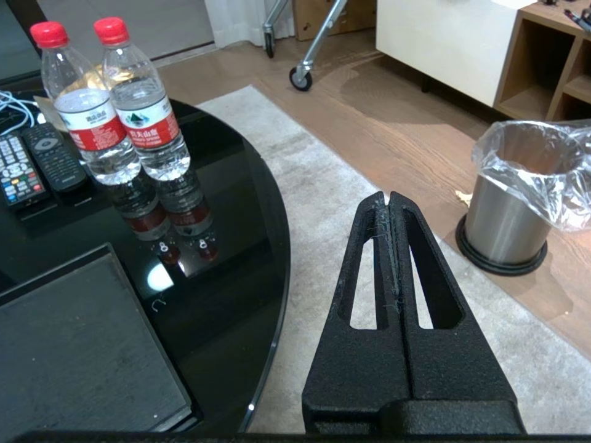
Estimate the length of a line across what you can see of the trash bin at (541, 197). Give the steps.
Actual span ≈ 34.0 cm
Edge pixels: (540, 122), (543, 258)
Apparent span = sqrt((543 - 540)^2 + (258 - 122)^2) = 136 px
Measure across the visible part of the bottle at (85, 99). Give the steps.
Actual span ≈ 6.3 cm
Edge pixels: (60, 114), (107, 88)
Apparent span = sqrt((107 - 60)^2 + (114 - 88)^2) = 54 px
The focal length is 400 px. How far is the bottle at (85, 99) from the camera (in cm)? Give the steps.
Distance from the camera = focal length * actual span / apparent span = 400 * 6.3 / 54 = 46.7 cm
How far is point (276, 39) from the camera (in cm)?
200.9
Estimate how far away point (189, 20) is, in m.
1.88
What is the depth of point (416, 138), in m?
1.40
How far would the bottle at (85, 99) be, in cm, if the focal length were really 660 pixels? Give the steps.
Distance from the camera = focal length * actual span / apparent span = 660 * 6.3 / 54 = 77.0 cm
